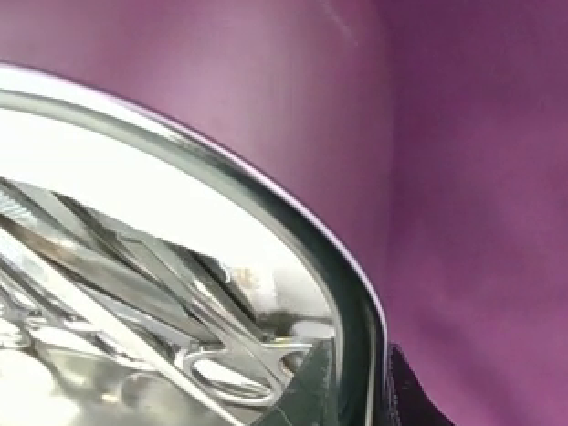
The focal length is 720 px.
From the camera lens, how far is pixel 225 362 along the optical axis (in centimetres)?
17.4

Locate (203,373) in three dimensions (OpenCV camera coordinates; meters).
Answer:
(-0.020, 0.041, 0.181)

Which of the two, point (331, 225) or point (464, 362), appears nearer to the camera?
point (331, 225)

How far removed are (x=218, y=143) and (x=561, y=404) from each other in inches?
7.24

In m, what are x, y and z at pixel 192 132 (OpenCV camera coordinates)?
(-0.010, -0.009, 0.084)

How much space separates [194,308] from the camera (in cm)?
16.1

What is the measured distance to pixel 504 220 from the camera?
0.190 metres

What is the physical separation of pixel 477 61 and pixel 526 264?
6.1 centimetres

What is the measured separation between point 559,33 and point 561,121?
0.071 ft

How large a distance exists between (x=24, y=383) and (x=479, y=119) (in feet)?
0.470

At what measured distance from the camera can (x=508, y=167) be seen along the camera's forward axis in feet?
0.592

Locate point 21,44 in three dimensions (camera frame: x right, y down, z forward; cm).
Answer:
(-2.9, -1.9, 8.6)

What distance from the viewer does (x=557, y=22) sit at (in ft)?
0.508

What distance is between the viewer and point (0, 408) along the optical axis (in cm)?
20.6

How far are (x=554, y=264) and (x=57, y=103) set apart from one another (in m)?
0.148

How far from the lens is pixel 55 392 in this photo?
0.671ft

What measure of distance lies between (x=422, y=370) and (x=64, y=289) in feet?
0.405

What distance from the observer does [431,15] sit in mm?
165

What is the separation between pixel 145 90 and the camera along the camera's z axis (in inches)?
3.31
